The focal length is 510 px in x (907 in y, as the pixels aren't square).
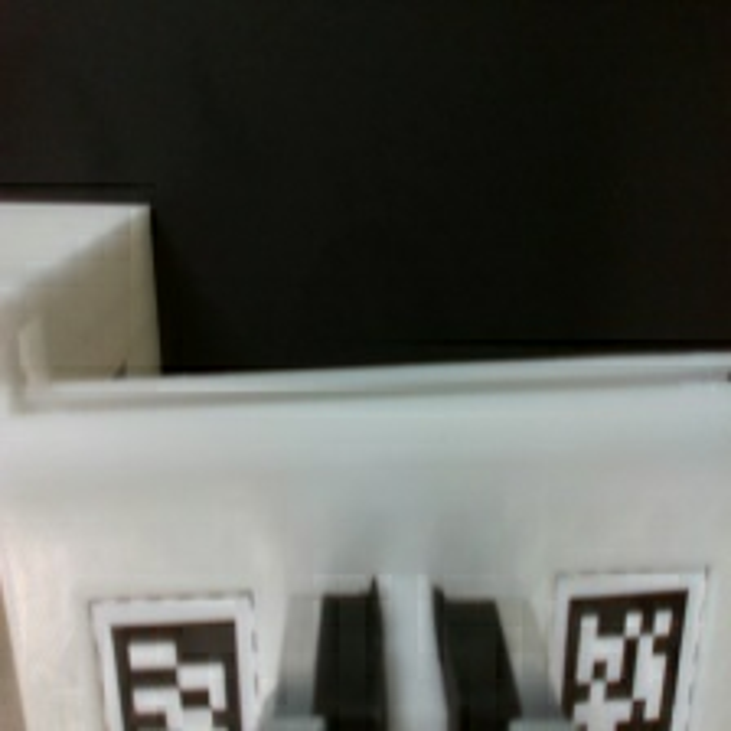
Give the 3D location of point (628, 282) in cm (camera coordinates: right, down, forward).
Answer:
(6.5, -1.1, 13.0)

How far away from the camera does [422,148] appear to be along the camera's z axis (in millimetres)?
126

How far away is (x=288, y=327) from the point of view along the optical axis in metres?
0.13

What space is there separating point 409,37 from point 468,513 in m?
0.06

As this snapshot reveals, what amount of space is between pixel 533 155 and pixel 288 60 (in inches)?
2.38

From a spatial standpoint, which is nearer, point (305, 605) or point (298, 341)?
point (305, 605)

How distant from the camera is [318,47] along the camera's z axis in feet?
0.40

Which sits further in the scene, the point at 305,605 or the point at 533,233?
the point at 533,233

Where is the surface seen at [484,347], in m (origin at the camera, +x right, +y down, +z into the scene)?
(0.030, -0.002, 0.134)

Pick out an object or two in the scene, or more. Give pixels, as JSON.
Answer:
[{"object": "cabinet wall", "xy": [360, 491]}]

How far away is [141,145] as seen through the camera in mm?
127

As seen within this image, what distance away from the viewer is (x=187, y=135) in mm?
126

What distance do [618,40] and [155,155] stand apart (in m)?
0.11

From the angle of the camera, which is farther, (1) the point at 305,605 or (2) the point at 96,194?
(2) the point at 96,194

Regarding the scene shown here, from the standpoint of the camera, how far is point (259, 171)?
12.8 cm

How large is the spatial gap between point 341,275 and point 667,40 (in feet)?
0.27

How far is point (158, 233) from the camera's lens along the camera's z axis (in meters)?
0.13

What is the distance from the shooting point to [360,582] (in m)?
0.11
